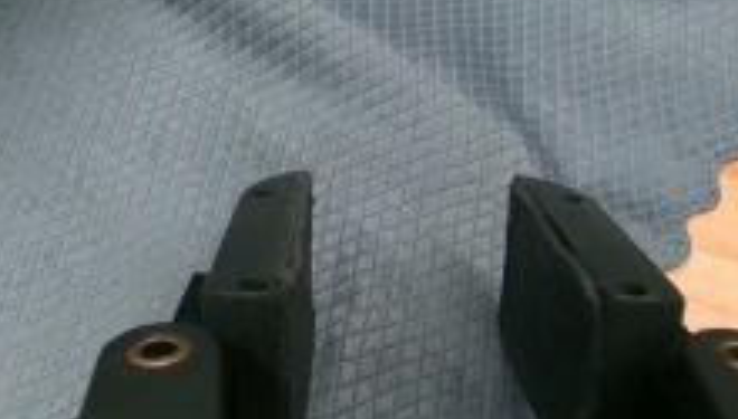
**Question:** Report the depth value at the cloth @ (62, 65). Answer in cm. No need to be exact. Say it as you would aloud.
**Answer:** twelve centimetres

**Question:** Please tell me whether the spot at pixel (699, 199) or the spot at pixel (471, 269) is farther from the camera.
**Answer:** the spot at pixel (699, 199)

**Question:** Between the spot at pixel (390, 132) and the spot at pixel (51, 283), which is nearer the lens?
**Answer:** the spot at pixel (51, 283)

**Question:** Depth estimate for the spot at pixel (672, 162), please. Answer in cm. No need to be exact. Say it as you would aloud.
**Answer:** thirteen centimetres

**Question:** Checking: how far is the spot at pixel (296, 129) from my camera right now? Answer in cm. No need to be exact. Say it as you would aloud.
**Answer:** twelve centimetres

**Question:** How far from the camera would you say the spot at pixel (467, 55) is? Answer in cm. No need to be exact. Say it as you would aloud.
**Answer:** fourteen centimetres

